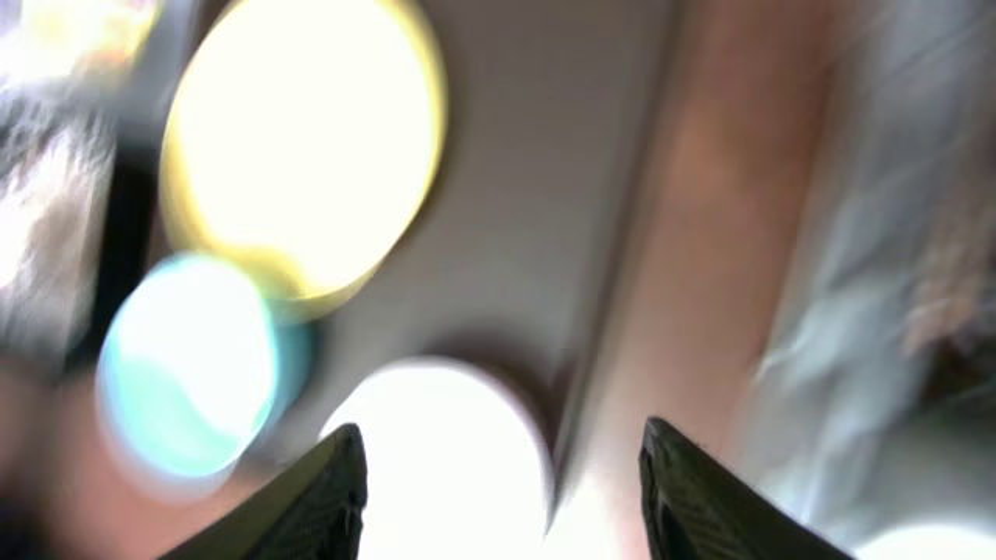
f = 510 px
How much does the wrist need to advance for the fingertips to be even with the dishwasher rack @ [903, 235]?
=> Looks like 13.5 centimetres.
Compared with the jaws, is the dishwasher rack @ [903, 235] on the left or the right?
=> Right, judging by the image.
